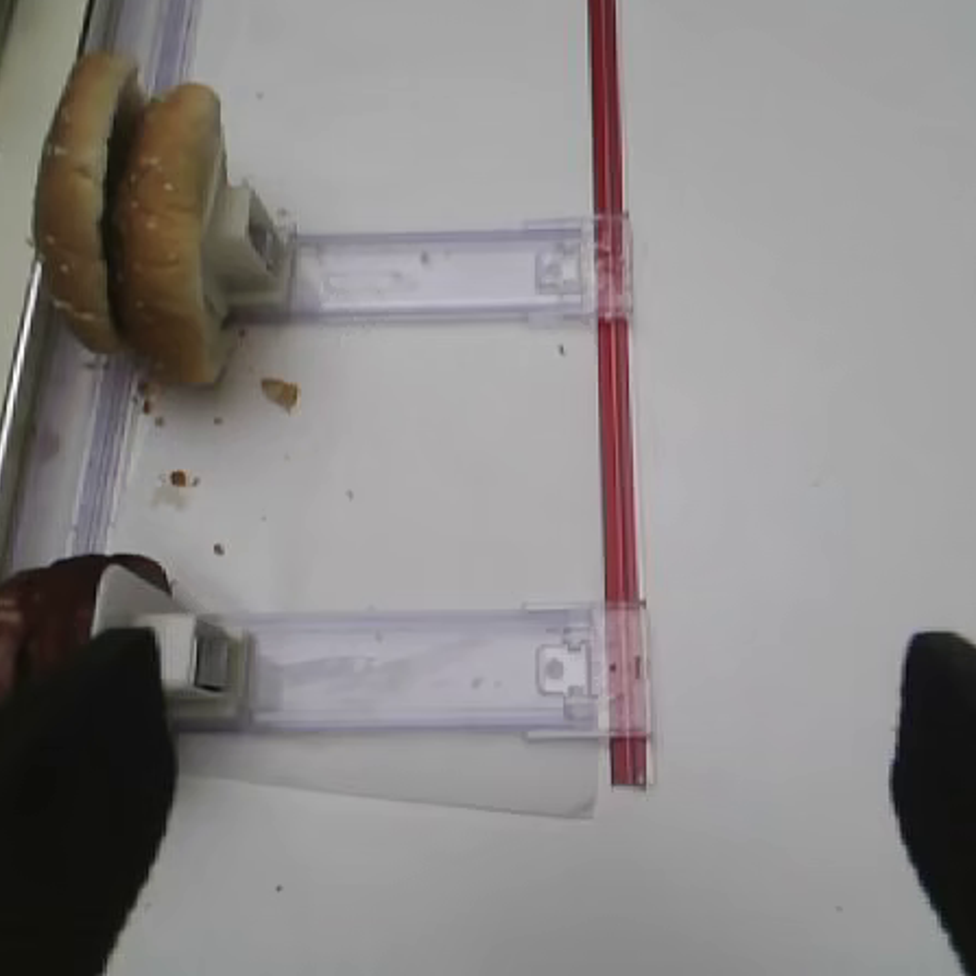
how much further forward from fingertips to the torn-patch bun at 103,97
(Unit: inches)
About 7.9 in along the axis.
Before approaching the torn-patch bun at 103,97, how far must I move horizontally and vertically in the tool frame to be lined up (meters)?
To center the torn-patch bun at 103,97 on the tool axis, the gripper moves 0.114 m to the left and 0.048 m up.
